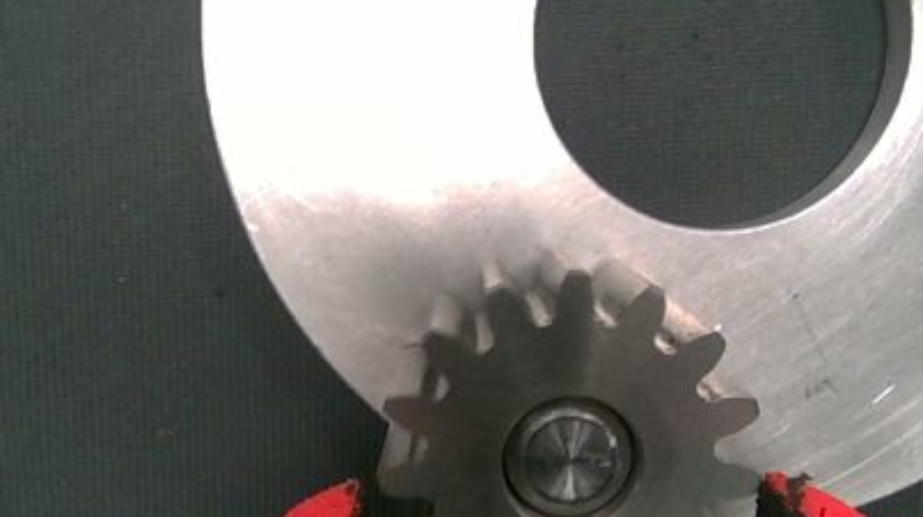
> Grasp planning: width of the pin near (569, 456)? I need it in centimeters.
1.3cm
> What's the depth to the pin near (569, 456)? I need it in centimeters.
9.3cm
